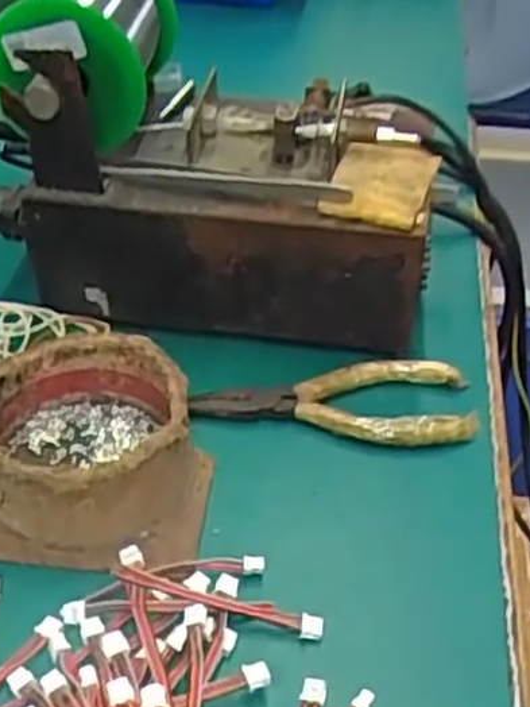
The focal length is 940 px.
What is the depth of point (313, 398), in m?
0.403
